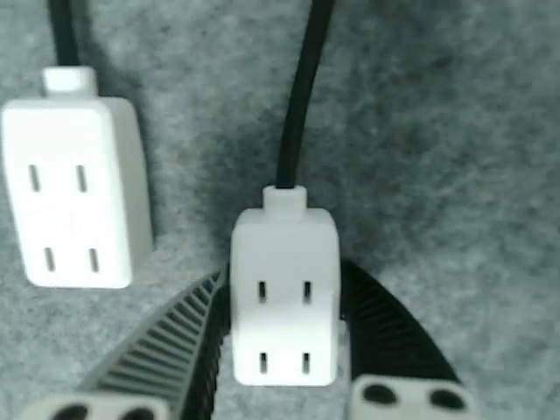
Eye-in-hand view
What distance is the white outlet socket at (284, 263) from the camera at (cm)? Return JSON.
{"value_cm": 10.2}

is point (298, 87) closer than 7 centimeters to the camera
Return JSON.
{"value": false}

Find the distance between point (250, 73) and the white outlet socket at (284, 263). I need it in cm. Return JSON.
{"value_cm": 5.3}

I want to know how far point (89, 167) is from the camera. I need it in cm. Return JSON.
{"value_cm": 10.4}

